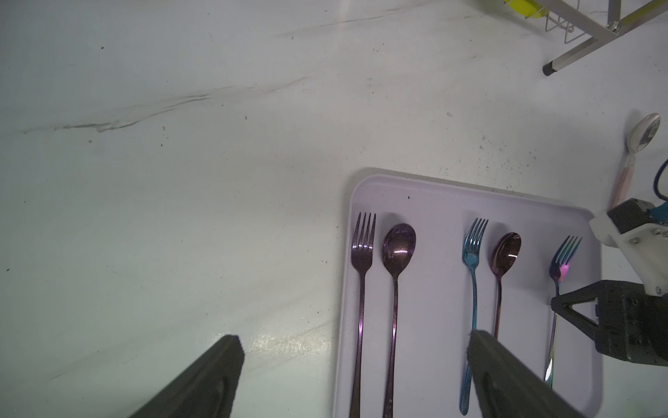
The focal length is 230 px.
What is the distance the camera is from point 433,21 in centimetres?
30.4

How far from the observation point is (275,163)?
24.2 centimetres

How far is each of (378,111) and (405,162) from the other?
6.6 cm

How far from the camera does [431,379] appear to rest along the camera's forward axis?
0.271 meters

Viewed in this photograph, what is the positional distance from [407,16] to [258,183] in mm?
270

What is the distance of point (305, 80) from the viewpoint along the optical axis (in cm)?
25.6

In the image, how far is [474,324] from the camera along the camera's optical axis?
0.946 feet

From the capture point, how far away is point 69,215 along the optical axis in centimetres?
19.6

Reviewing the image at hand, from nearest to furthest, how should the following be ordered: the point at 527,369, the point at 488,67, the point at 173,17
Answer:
the point at 527,369 < the point at 173,17 < the point at 488,67

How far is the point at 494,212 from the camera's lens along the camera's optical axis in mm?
308

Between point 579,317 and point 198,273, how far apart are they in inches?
15.22

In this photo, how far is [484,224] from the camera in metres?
0.301

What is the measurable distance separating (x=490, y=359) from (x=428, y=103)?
0.925 feet

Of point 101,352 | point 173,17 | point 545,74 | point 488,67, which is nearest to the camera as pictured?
point 101,352

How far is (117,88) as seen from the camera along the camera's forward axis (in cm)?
21.0

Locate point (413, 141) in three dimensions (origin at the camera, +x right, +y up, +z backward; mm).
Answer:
(91, 76, -285)

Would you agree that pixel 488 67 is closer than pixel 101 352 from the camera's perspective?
No

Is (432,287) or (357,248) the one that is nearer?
(357,248)

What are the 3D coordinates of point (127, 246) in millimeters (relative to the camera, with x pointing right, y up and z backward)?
(-186, -31, -205)

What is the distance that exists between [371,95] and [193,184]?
0.693 feet

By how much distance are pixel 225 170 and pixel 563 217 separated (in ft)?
1.496

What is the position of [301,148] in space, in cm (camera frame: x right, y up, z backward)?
(-4.0, 5.9, -24.9)

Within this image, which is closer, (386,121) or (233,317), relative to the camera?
(233,317)
